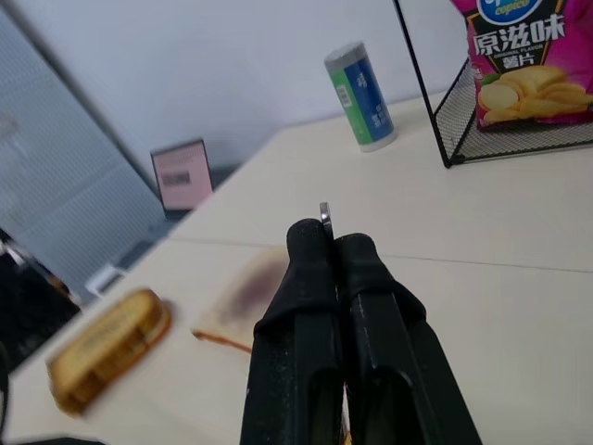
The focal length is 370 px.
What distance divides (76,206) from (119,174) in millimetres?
192

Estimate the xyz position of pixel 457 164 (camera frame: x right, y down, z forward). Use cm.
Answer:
(18.6, -6.7, 41.1)

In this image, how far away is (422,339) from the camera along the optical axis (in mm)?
64

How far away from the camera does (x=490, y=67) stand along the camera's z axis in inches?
13.84

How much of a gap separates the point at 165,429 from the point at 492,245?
1.021 ft

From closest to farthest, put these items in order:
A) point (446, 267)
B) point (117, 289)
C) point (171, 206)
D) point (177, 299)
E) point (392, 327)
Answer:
point (392, 327) < point (446, 267) < point (177, 299) < point (117, 289) < point (171, 206)

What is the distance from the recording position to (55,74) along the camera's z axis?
1.231 m

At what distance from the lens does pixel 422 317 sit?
0.069 metres

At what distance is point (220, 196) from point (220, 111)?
1.143 ft

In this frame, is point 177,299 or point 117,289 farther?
point 117,289

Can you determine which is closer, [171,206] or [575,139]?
[575,139]

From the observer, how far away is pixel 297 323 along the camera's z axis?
6.2cm

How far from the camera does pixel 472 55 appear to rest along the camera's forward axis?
361 millimetres

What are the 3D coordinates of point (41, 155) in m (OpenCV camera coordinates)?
(-0.823, -0.227, 1.188)

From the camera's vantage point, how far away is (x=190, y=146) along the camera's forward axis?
1.020 meters

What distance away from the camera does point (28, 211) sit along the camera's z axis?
1139mm

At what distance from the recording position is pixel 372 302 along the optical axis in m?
0.067

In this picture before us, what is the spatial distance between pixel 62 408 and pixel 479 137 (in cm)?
53.9

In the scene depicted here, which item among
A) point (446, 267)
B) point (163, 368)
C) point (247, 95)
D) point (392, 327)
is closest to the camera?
point (392, 327)

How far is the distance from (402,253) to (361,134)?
9.79 inches

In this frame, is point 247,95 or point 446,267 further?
point 247,95

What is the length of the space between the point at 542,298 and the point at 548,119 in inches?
8.87

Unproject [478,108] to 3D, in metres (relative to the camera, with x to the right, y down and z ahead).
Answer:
(0.207, -0.129, 0.403)
